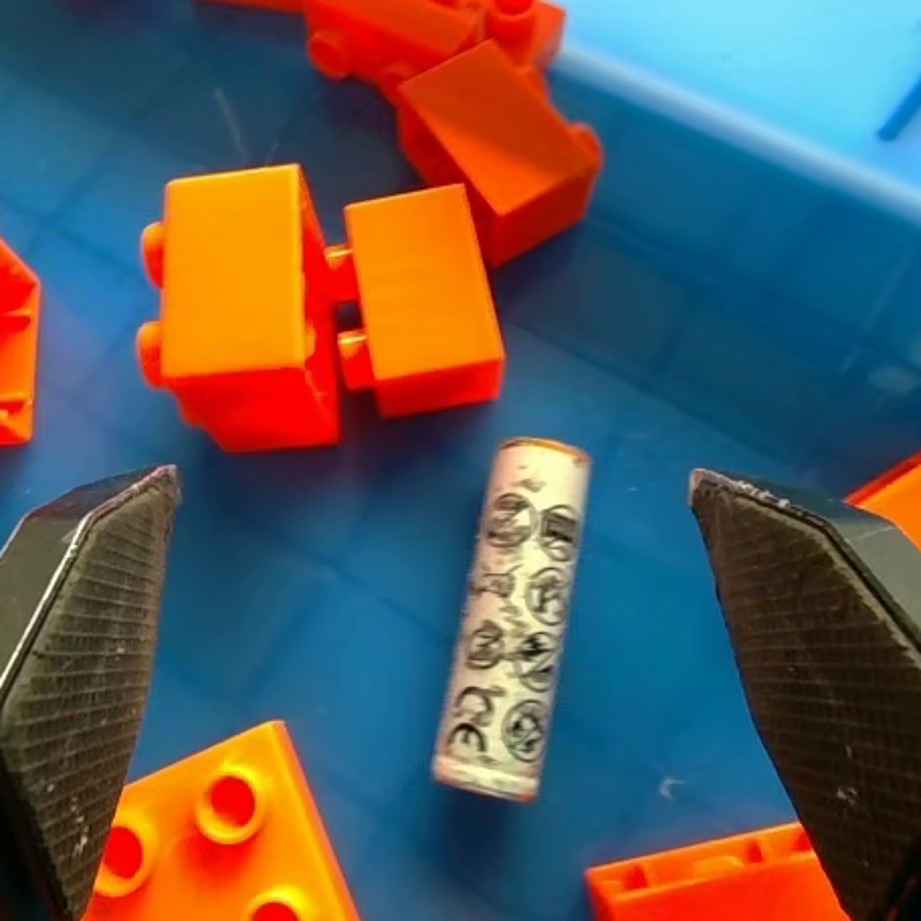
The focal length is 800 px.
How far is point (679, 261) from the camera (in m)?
0.144
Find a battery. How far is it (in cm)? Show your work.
Location: (493, 738)
Edges: (482, 792), (551, 441)
Apparent size = √((551 − 482)² + (792 − 441)²) = 358 px
Real size ≈ 5.0 cm
Distance from the camera = focal length × real size / apparent size = 800 × 5.0 / 358 = 11.2 cm
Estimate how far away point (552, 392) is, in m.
0.139
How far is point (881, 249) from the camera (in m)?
0.139
